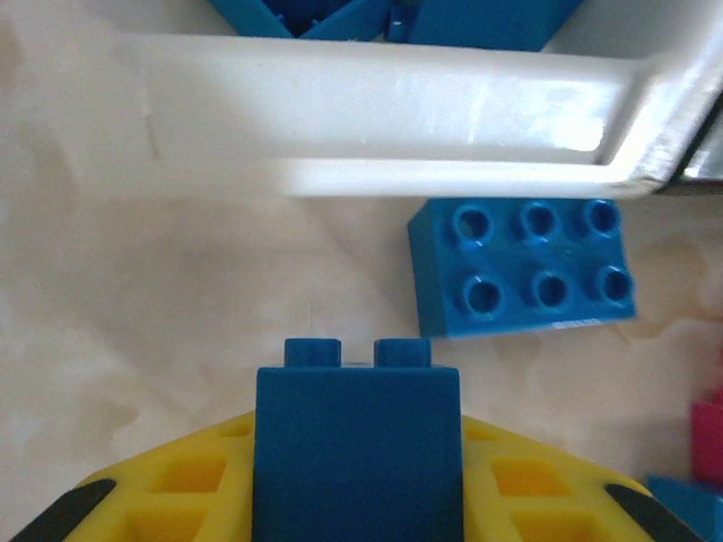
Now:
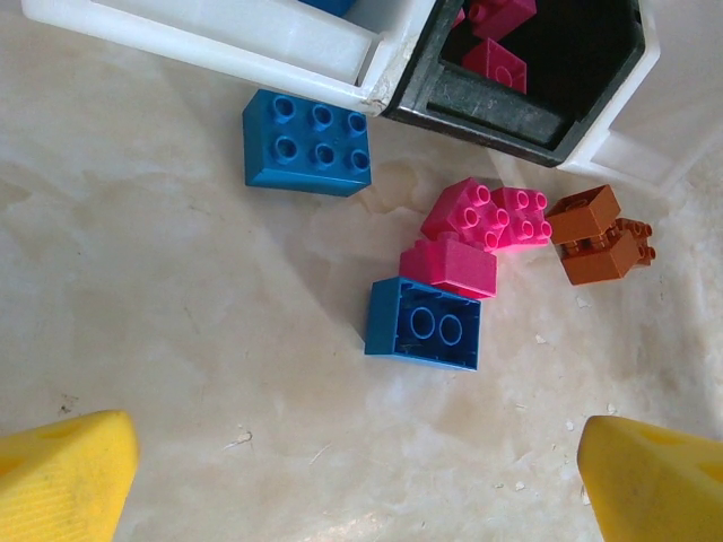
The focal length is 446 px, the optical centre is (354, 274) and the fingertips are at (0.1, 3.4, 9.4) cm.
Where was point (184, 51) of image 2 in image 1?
[307, 184]
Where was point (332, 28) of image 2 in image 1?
[553, 79]
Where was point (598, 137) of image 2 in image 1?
out of view
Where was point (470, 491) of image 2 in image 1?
out of view
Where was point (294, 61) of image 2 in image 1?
[484, 153]
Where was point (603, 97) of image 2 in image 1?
out of view
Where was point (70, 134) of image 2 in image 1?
[181, 316]
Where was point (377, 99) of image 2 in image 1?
[646, 177]
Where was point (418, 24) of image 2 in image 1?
out of view
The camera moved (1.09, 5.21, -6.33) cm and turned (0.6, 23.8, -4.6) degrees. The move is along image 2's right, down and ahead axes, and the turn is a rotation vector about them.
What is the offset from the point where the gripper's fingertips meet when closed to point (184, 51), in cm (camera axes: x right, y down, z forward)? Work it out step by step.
In image 1: (307, 184)
Lens distortion: small
With the camera's turn undone = (307, 184) rotated by (-0.6, -23.8, 4.6) degrees = (108, 164)
Shift in y = 164 - 51 = 113 px
Pixels from centre = 164 - 274 = -110 px
Depth = (focal length * move down - pixels from centre * move ahead) / shift = (446 * 5.21 - (-110) * (-6.33)) / 113 = (2323.66 - 696.3) / 113 = 1627.36 / 113 = 14.4 cm
Right of the camera ~ -5.5 cm
Down from the camera ~ -7.4 cm
Offset = (right, down, depth) - fingertips = (-5.5, -7.4, 14.4) - (0.1, 3.4, 9.4) = (-5.6, -10.8, 5.0) cm
Between the fingers? no
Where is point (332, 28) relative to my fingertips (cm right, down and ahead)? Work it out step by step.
In image 1: (553, 79)
Lens distortion: small
With the camera's turn undone = (553, 79) rotated by (-0.6, -23.8, 4.6) degrees = (369, 110)
Shift in y = 110 - 28 = 82 px
Pixels from centre = 110 - 274 = -164 px
Depth = (focal length * move down - pixels from centre * move ahead) / shift = (446 * 5.21 - (-164) * (-6.33)) / 82 = (2323.66 - 1038.12) / 82 = 1285.54 / 82 = 15.7 cm
Right of the camera = (x - centre x) * depth / focal length = (332 - 354) * 15.7 / 446 = -0.8 cm
Down from the camera = (y - centre y) * depth / focal length = (28 - 274) * 15.7 / 446 = -8.7 cm
Offset = (right, down, depth) - fingertips = (-0.8, -8.7, 15.7) - (0.1, 3.4, 9.4) = (-0.9, -12.1, 6.3) cm
Between the fingers? no
